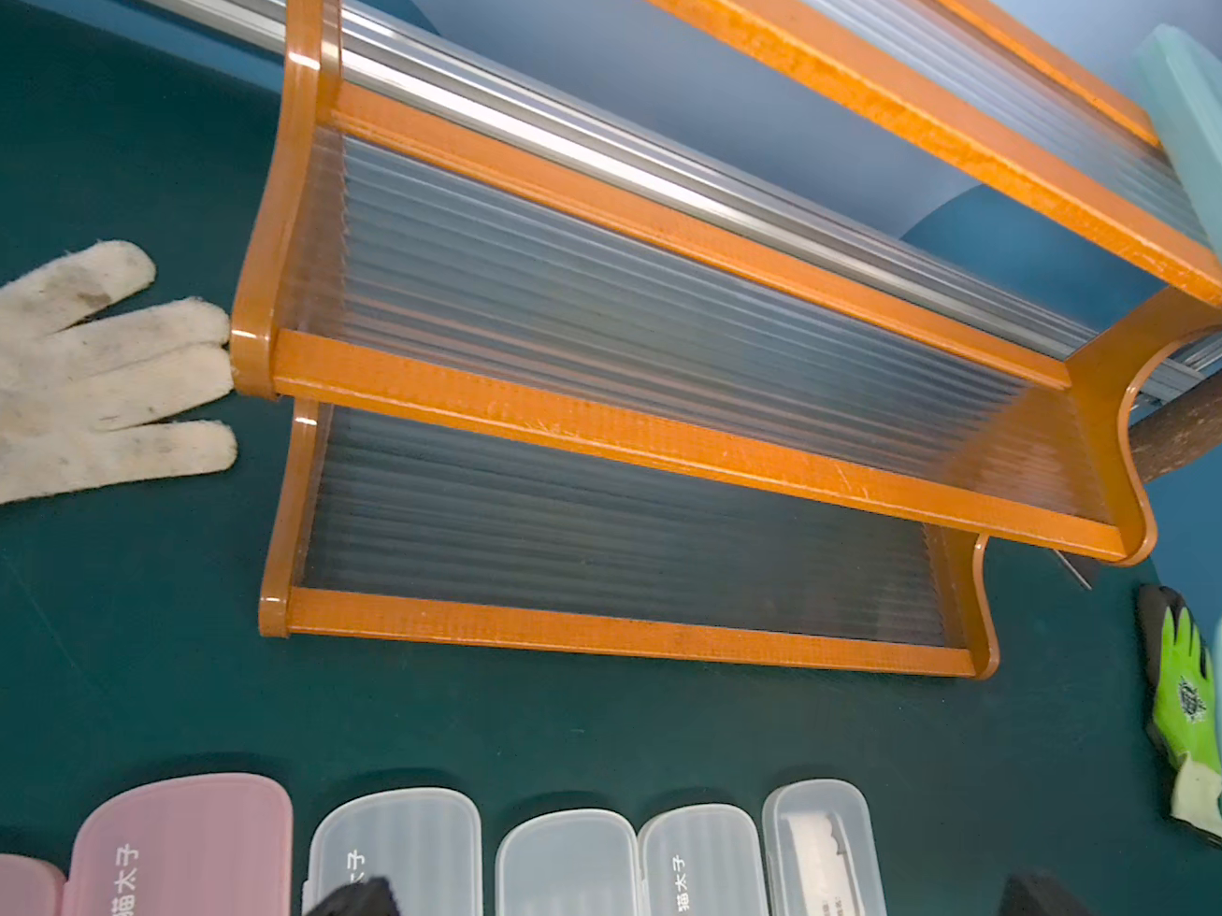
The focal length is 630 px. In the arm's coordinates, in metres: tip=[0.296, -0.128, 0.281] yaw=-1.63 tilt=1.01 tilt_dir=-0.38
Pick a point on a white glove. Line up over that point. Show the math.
White glove: at (10, 389)
Spot straight below the gripper: (463, 876)
Offset right in the picture ~ -0.232 m
Offset up in the picture ~ 0.194 m
Picture right, in the arm's axes = (cos(yaw), sin(yaw)) = (cos(-1.63), sin(-1.63)) = (-0.059, -0.998)
Picture up, in the arm's axes = (-sin(yaw), cos(yaw)) = (0.998, -0.059)
Move = offset right * picture right + offset up * picture up = -0.232 * (-0.059, -0.998) + 0.194 * (0.998, -0.059) = (0.207, 0.220) m
New position = tip + move = (0.296, -0.128) + (0.207, 0.220) = (0.503, 0.092) m
Length of the move = sqrt(0.207**2 + 0.220**2) = 0.302 m
Lined up before the move (within 0.02 m)? 0.302 >= 0.02, so no
